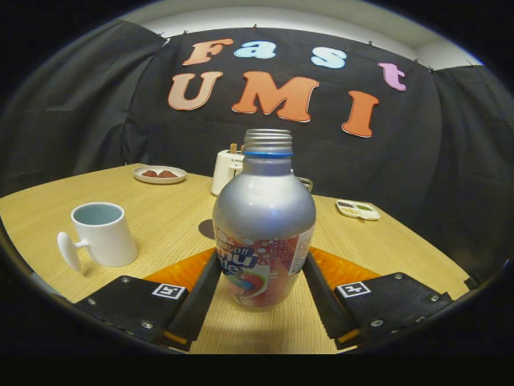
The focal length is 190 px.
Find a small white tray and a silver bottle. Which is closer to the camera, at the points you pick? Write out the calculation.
Small white tray: at (357, 209), depth ≈ 61.3 cm
Silver bottle: at (264, 222), depth ≈ 9.6 cm
Compare the depths: 9.6 < 61.3
Closer to the camera: silver bottle
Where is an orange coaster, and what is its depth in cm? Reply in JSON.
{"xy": [176, 273], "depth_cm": 9.7}
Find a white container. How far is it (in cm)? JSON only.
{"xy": [226, 171], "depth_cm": 58.9}
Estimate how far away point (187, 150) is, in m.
0.893
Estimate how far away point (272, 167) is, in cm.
10.4
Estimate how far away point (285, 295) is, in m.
0.130
